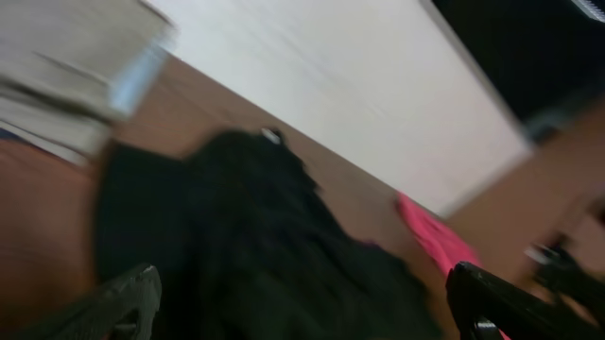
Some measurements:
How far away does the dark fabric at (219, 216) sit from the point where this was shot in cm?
30.6 cm
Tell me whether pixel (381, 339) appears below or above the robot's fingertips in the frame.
below
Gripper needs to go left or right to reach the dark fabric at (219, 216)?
left
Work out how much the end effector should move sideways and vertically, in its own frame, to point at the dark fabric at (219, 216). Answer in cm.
8.4 cm to the left, 10.4 cm down
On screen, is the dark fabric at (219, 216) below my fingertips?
no
